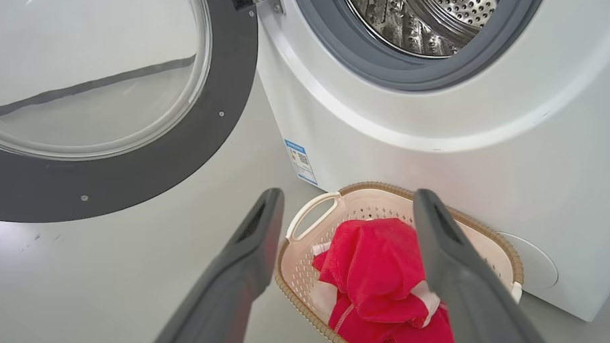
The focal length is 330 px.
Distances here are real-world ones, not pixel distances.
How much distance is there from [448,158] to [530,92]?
0.422ft

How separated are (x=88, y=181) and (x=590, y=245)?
614 mm

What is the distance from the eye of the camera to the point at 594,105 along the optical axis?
24.4 centimetres

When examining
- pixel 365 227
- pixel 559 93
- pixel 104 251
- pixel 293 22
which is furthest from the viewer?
pixel 104 251

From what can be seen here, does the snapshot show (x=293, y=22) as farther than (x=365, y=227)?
Yes

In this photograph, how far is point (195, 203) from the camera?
0.857 metres

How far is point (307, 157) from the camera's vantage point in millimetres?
690

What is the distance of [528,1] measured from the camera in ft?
0.807

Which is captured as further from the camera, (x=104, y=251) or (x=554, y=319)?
(x=104, y=251)

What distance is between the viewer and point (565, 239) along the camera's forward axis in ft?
1.136

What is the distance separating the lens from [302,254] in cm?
50.5

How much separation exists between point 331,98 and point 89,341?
1.996 ft

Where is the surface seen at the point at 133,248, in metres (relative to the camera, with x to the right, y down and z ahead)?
(-0.389, 0.174, 0.796)

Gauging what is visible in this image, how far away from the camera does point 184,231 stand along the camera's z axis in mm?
790

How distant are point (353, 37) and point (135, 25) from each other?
28.5 cm

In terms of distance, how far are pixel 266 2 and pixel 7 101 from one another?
34.2 centimetres

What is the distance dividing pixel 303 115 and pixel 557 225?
0.411 metres

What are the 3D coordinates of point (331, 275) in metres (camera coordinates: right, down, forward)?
(0.035, 0.139, 0.449)

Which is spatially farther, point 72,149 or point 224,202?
point 224,202

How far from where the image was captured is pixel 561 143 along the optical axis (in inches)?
11.13

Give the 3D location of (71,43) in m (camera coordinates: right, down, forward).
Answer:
(-0.275, -0.151, 0.393)

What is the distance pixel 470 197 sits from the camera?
41.1 cm

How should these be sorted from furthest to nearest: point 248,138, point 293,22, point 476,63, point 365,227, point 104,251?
point 248,138 → point 104,251 → point 293,22 → point 365,227 → point 476,63
